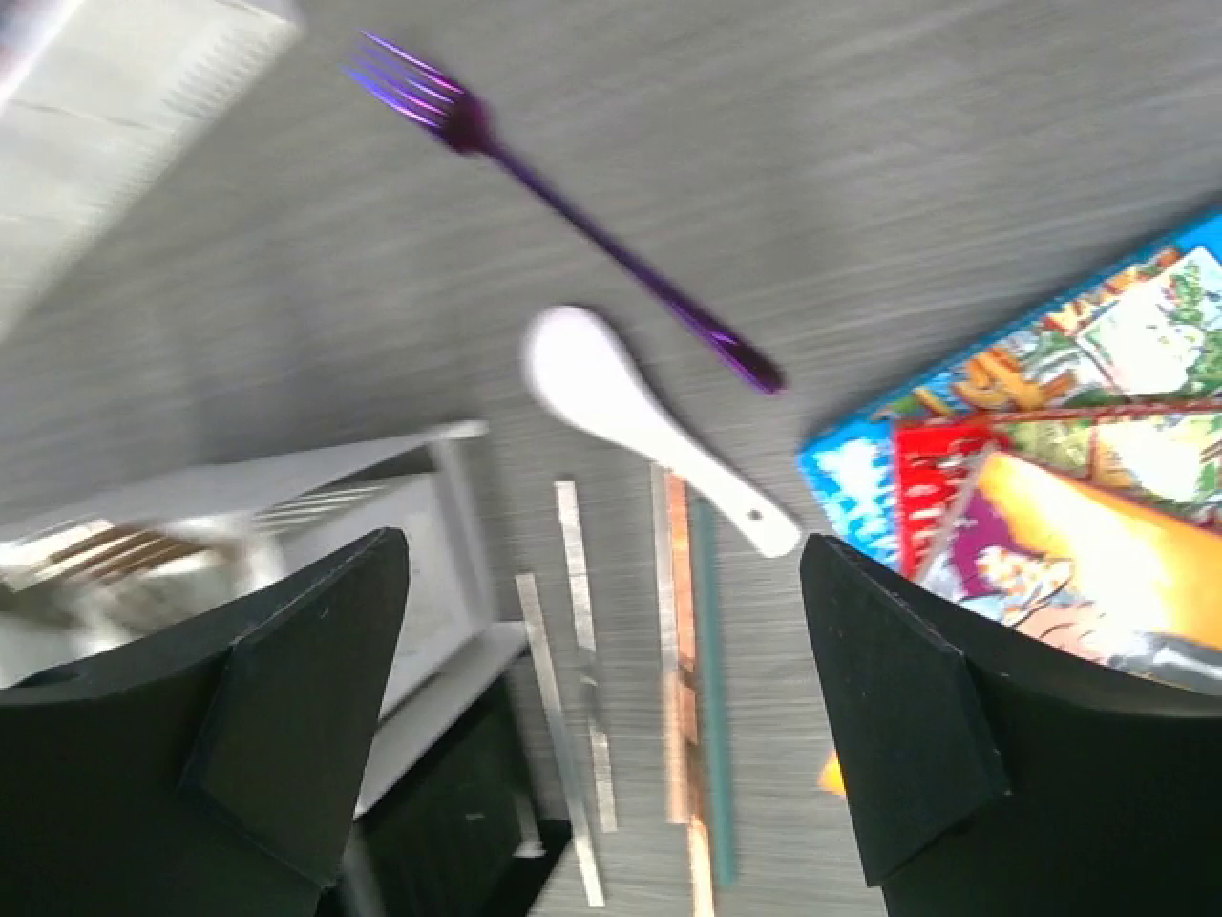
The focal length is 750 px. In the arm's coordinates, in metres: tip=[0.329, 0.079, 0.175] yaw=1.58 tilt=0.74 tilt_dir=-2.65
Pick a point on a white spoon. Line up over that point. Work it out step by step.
White spoon: at (583, 377)
Where the gripper would land: (764, 420)
Error right in the picture ≈ -0.068 m
Error up in the picture ≈ 0.015 m
Picture right, in the arm's axes = (cos(yaw), sin(yaw)) = (cos(1.58), sin(1.58)) = (-0.009, 1.000)
Picture up, in the arm's axes = (-sin(yaw), cos(yaw)) = (-1.000, -0.009)
Move = error right · picture right + error up · picture up = -0.068 · (-0.009, 1.000) + 0.015 · (-1.000, -0.009) = (-0.014, -0.068) m
Target = tip + move = (0.329, 0.079) + (-0.014, -0.068) = (0.315, 0.011) m
Length of the move = √((-0.014)² + (-0.068)²) = 0.069 m
Lined up already (within 0.02 m)? 0.069 ≥ 0.02, so no
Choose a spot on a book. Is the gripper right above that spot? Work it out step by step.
Book: at (1135, 333)
Where the gripper would land: (764, 420)
Error right in the picture ≈ 0.113 m
Error up in the picture ≈ 0.039 m
Picture right, in the arm's axes = (cos(yaw), sin(yaw)) = (cos(1.58), sin(1.58)) = (-0.009, 1.000)
Picture up, in the arm's axes = (-sin(yaw), cos(yaw)) = (-1.000, -0.009)
Move = error right · picture right + error up · picture up = 0.113 · (-0.009, 1.000) + 0.039 · (-1.000, -0.009) = (-0.040, 0.113) m
Target = tip + move = (0.329, 0.079) + (-0.040, 0.113) = (0.289, 0.192) m
Length of the move = √((-0.040)² + 0.113²) = 0.120 m
Lined up (within 0.02 m)? 0.120 ≥ 0.02, so no
